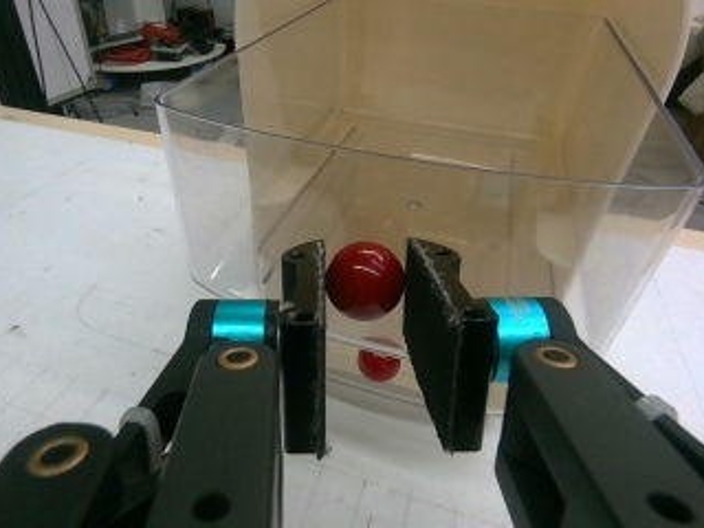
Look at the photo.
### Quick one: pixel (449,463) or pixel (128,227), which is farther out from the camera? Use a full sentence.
Measured from the camera, the farther of pixel (128,227) and pixel (449,463) is pixel (128,227).

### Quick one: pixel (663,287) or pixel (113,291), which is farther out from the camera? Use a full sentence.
Measured from the camera, the farther of pixel (113,291) and pixel (663,287) is pixel (663,287).

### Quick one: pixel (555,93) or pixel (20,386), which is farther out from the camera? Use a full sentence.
Measured from the camera, the farther of pixel (20,386) and pixel (555,93) is pixel (555,93).

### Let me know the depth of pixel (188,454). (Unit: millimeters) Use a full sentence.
The depth of pixel (188,454) is 50 mm.

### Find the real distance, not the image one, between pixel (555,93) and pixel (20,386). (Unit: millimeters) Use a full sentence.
Taking depth into account, pixel (555,93) and pixel (20,386) are 349 mm apart.

